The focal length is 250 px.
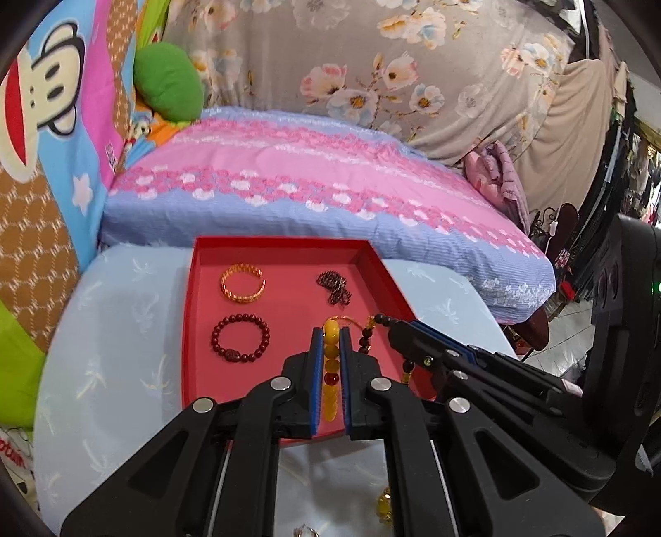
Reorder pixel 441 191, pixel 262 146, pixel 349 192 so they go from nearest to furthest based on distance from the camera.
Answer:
pixel 349 192 < pixel 262 146 < pixel 441 191

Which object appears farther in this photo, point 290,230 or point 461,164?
point 461,164

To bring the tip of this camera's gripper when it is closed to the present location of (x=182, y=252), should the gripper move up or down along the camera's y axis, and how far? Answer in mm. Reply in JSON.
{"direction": "up", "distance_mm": 58}

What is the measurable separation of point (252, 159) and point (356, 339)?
17.79 inches

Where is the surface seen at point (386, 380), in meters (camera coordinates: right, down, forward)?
(0.019, 0.038, 0.078)

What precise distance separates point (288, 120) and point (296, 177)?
1.814 feet

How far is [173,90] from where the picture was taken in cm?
50.4

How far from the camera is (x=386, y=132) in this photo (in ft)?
3.346

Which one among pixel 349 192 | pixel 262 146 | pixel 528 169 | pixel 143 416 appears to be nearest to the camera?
pixel 143 416

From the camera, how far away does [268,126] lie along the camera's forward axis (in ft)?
2.547

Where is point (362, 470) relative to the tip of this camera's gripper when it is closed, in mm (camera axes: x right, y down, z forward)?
(30, 149, 45)

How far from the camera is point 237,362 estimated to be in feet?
0.753

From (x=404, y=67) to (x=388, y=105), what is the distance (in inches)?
7.81

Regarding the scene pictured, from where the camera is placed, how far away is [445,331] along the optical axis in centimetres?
33.3

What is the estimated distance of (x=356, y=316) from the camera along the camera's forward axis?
1.035ft

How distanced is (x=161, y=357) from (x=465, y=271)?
0.570 m

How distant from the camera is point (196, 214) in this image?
34.3 cm

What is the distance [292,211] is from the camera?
40.0 cm

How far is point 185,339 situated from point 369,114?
113.3cm

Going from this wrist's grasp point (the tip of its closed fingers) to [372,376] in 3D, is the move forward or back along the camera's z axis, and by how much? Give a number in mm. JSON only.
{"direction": "back", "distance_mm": 46}

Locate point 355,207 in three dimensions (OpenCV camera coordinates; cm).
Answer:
(4.7, -11.4, 47.1)

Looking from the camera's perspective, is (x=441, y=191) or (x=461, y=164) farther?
(x=461, y=164)

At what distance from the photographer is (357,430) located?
65 millimetres

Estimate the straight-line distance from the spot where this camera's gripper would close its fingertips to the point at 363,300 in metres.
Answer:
0.213

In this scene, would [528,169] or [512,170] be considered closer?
[512,170]

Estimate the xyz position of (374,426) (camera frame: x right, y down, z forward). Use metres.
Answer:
(0.013, 0.047, 0.064)

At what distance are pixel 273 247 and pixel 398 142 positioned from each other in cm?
94.6
